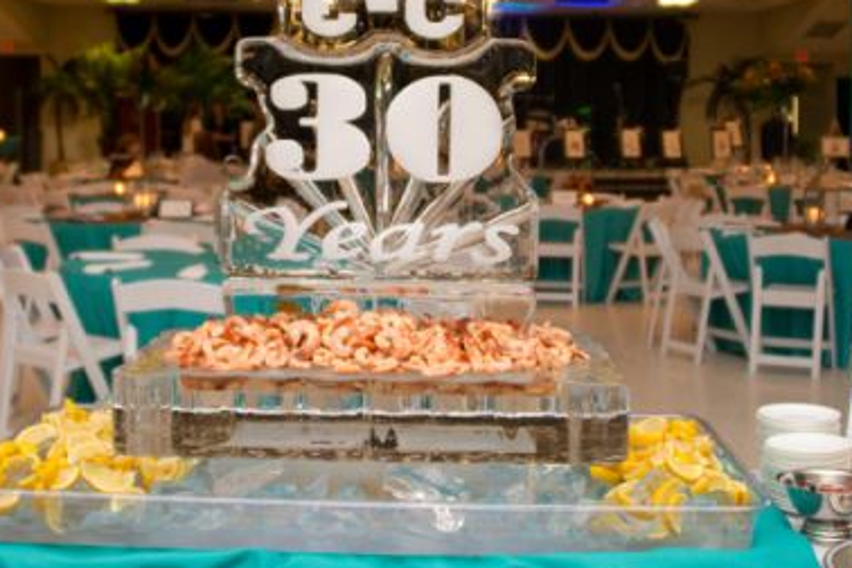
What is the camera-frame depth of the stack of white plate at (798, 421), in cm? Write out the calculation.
Edges: (755, 422), (841, 416)
True span parallel to the image plane ≈ 14.3 cm
Apparent span = √((841 − 755)² + (422 − 416)²) = 86 px
Focal length ≈ 1420 px
Distance = focal length × true span / apparent span = 1420 × 14.3 / 86 = 236.1 cm
